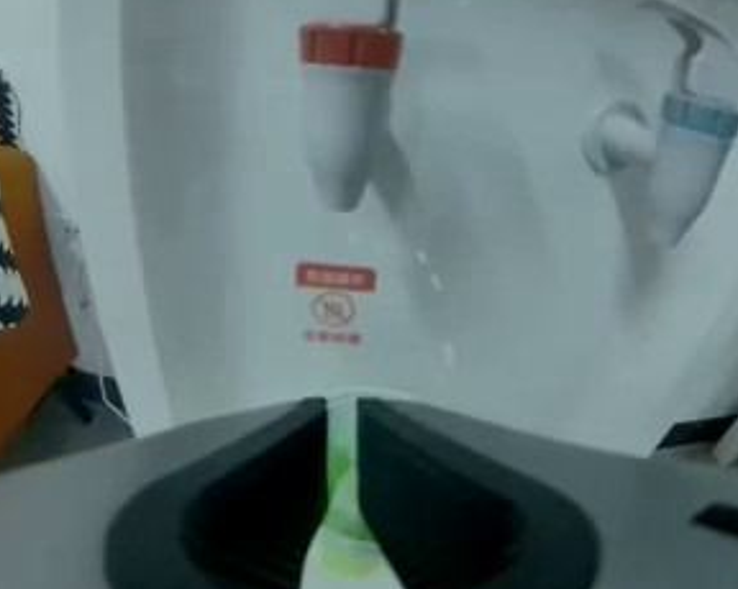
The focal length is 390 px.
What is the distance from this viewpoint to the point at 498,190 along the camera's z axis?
5.78 inches

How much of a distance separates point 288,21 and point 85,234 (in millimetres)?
107

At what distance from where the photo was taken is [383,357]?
0.628ft

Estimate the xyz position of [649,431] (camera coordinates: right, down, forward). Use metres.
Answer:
(0.189, 0.100, 0.235)

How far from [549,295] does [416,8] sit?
13.7 cm

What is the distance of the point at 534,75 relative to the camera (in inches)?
4.78

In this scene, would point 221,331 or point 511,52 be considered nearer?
point 511,52

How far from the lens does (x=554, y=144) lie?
13.6cm

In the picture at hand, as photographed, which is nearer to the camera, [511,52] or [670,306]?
[511,52]

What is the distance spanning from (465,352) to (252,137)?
0.14 m

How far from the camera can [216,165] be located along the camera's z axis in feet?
0.44

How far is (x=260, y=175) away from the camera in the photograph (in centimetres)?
14.0

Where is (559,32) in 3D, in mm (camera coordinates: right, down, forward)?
(72, -92, 112)

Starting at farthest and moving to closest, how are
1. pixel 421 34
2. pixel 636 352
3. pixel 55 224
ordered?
pixel 55 224, pixel 636 352, pixel 421 34

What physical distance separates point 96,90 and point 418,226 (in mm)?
127

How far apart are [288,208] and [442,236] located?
64 millimetres

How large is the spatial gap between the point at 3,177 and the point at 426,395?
565 millimetres

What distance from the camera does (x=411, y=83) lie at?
123 millimetres

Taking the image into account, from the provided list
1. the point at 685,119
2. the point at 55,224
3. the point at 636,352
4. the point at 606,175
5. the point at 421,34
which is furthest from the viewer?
the point at 55,224

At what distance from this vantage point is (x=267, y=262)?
0.16 meters

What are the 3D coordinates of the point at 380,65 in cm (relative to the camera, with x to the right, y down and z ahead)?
(0.3, -5.1, 7.7)

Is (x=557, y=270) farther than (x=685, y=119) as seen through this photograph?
Yes

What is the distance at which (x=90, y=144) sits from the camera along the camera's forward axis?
10.3cm
